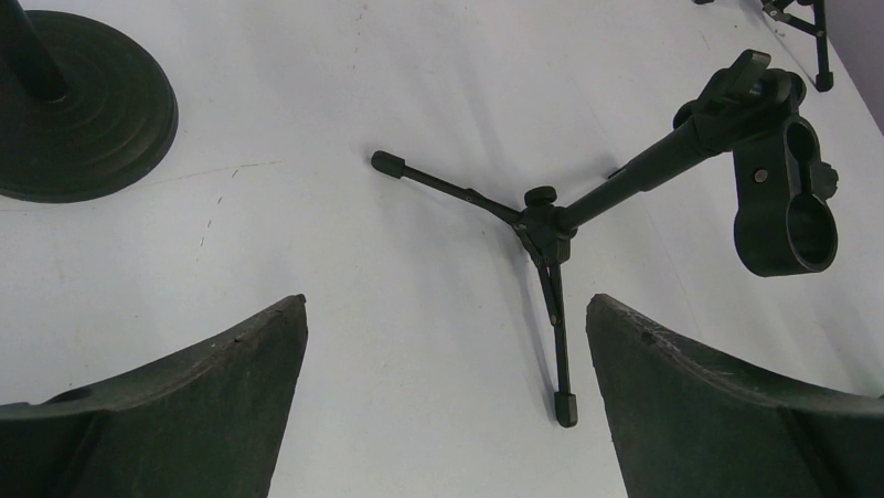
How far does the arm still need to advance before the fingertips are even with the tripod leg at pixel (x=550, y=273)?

approximately 10.6 cm

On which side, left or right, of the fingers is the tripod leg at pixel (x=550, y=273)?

right

